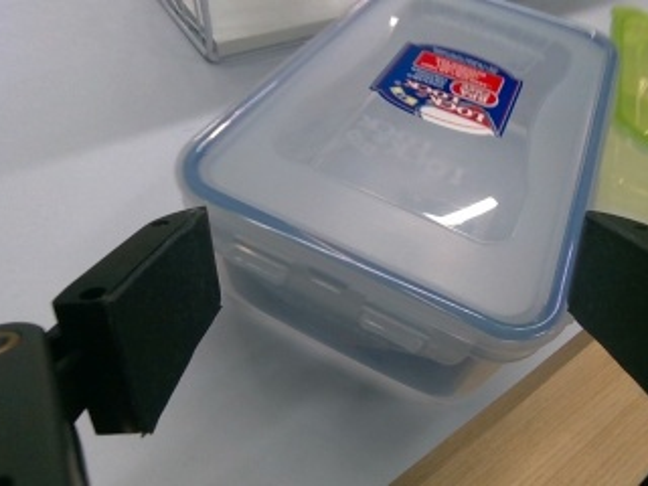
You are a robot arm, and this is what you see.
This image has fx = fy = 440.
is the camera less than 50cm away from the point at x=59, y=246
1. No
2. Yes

2. Yes

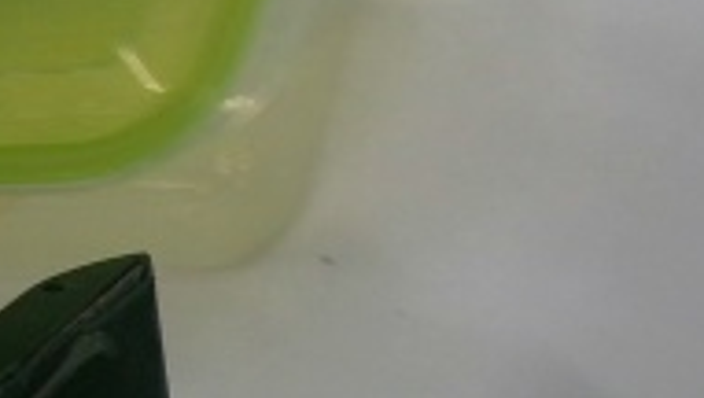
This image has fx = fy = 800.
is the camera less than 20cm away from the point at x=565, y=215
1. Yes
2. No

1. Yes

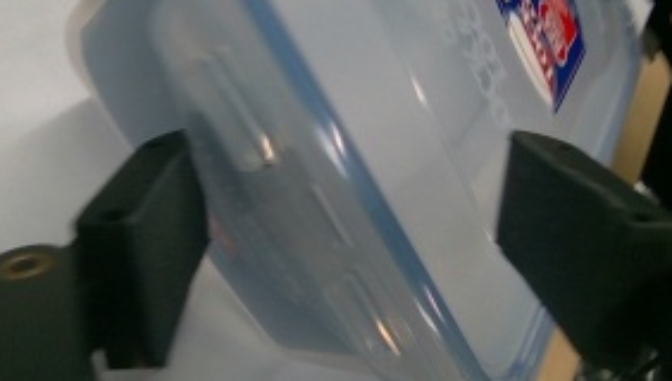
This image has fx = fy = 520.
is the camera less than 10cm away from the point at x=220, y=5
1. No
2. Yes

2. Yes

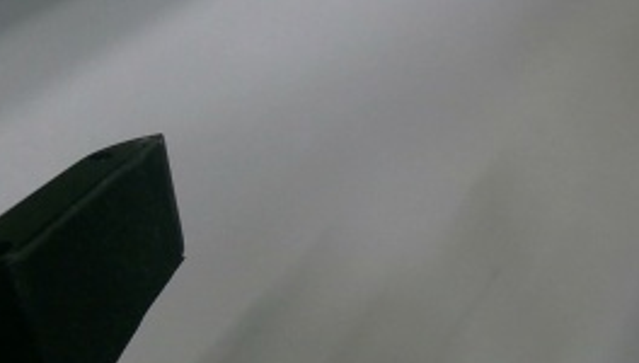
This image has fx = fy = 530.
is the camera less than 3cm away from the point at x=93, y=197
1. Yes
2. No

2. No

